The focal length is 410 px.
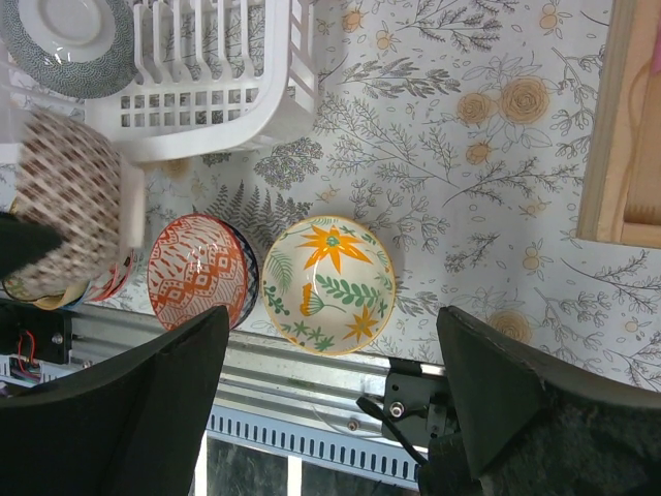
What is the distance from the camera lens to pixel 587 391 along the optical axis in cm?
7.2

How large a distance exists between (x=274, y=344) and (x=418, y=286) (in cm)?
16.7

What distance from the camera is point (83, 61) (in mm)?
358

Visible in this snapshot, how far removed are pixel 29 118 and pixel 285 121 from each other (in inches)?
6.58

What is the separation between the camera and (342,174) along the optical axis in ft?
1.305

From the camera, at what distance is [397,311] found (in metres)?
0.394

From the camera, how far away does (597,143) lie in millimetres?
314

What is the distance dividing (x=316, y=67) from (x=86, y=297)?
0.316 metres

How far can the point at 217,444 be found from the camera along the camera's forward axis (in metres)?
0.466

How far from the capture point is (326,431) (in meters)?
0.425

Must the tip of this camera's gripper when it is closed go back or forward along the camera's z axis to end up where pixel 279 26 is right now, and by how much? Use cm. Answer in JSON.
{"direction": "forward", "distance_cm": 10.1}

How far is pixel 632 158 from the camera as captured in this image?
11.08 inches

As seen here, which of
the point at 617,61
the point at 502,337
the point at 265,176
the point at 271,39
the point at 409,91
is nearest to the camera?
the point at 502,337

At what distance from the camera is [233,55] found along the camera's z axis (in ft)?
1.377

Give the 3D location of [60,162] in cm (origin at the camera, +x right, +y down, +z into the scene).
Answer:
(-14.9, -4.9, 21.7)

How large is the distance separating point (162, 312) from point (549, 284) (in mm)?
355

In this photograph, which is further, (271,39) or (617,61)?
(617,61)

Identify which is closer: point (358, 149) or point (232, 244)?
point (232, 244)

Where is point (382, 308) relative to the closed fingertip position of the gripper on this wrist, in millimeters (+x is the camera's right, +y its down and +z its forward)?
(42, 29, 199)

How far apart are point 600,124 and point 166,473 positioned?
36.3 cm

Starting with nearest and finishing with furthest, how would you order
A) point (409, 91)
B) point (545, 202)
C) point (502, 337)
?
point (502, 337)
point (545, 202)
point (409, 91)

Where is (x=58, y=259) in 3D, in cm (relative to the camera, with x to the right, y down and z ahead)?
(-15.2, 0.4, 22.1)

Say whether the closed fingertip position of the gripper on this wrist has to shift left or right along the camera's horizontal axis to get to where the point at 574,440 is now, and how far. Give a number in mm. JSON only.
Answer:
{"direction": "right", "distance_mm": 40}

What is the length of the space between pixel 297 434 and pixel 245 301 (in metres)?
0.178

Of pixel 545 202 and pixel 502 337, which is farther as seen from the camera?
pixel 545 202

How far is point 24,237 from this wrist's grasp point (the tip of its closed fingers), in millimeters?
166

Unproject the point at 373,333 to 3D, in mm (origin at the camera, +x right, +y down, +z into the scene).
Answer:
(33, 68, 345)
